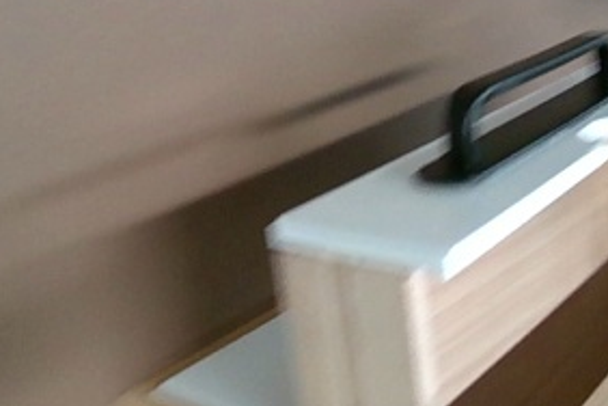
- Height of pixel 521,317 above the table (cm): 10
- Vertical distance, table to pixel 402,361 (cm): 16
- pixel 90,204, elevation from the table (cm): 0
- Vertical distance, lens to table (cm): 33
